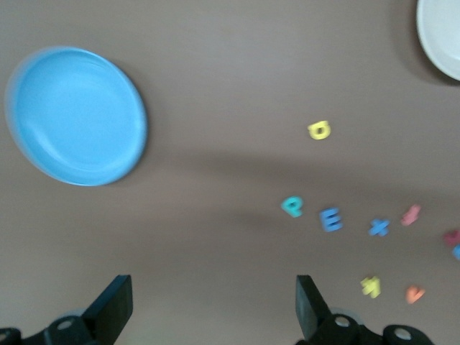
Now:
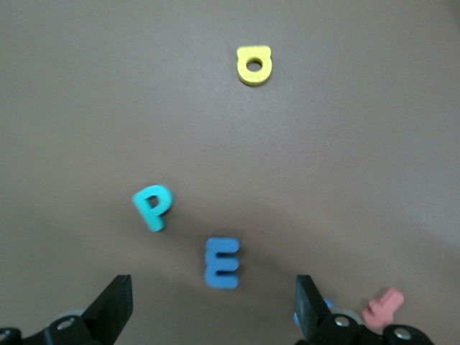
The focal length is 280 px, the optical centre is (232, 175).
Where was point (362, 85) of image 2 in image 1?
[373, 119]
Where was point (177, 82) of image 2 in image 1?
[284, 149]
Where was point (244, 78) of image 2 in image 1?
[316, 138]
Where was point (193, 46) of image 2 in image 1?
[287, 130]
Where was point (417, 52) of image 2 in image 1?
[396, 94]
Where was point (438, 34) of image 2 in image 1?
[404, 82]
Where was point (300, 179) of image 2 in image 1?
[355, 171]
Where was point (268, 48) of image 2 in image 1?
[324, 120]
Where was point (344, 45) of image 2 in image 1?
[359, 103]
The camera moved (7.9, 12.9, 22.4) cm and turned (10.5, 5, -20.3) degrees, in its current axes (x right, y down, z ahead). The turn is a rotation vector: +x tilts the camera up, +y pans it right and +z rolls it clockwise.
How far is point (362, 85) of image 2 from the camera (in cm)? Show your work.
In image 1: (373, 119)
Lens distortion: small
Corrected for the turn = (373, 119) rotated by (-10.5, -5, 20.3) degrees = (345, 217)
Disparity in y = 217 - 85 = 132 px
Pixels from centre = 217 - 175 = 42 px
Depth = (focal length * move down - pixels from centre * move ahead) / disparity = (280 * 12.9 - 42 * 22.4) / 132 = (3612 - 940.8) / 132 = 2671.2 / 132 = 20.2 cm
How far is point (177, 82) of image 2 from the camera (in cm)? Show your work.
In image 1: (284, 149)
Lens distortion: small
Corrected for the turn = (284, 149) rotated by (-10.5, -5, 20.3) degrees = (256, 215)
Disparity in y = 215 - 82 = 133 px
Pixels from centre = 215 - 175 = 40 px
Depth = (focal length * move down - pixels from centre * move ahead) / disparity = (280 * 12.9 - 40 * 22.4) / 133 = (3612 - 896) / 133 = 2716 / 133 = 20.4 cm
